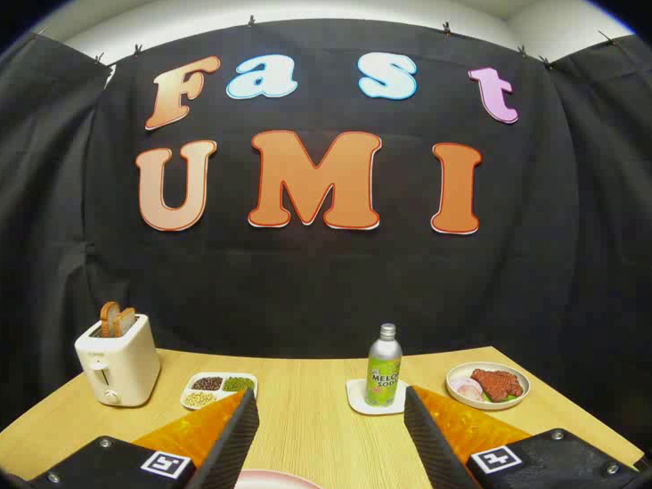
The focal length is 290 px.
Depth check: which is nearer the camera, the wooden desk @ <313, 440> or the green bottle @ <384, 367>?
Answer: the wooden desk
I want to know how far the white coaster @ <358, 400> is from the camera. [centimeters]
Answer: around 49.4 cm
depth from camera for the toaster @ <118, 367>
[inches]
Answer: around 14.7 in
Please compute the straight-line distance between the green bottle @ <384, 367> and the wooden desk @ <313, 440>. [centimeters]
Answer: around 19.3 cm
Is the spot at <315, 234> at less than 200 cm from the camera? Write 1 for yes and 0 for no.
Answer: 1
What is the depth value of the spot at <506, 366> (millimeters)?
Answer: around 538 mm
